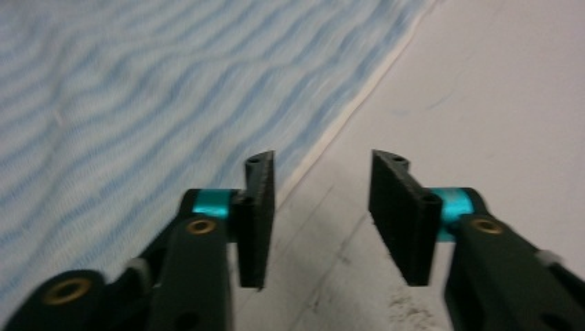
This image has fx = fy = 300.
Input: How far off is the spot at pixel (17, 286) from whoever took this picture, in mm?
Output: 116 millimeters
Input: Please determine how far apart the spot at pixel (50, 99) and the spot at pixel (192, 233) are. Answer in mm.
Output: 161 millimeters
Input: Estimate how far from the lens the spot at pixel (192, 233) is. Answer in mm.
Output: 67 millimeters
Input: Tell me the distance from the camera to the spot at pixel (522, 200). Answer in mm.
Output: 141 millimeters
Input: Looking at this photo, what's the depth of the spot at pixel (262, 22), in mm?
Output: 208 millimeters
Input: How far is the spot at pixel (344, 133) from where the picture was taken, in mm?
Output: 160 millimeters
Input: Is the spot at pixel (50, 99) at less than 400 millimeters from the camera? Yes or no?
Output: Yes
